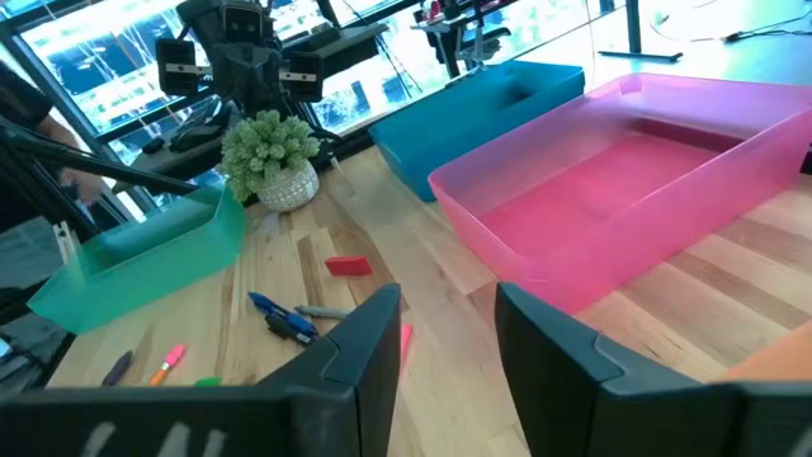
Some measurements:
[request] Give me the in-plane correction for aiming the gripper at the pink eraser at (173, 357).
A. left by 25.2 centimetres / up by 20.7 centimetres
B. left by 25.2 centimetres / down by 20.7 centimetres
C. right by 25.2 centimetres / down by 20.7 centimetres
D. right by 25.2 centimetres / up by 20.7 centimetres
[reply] B
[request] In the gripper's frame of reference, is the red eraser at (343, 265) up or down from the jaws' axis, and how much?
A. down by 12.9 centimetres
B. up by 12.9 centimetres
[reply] A
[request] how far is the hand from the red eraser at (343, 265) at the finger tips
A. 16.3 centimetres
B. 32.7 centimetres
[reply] B
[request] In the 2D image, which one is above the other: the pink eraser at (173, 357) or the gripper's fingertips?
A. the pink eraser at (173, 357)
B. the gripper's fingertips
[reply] B
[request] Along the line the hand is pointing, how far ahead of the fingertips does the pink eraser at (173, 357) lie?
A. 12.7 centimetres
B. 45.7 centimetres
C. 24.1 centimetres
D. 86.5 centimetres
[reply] C
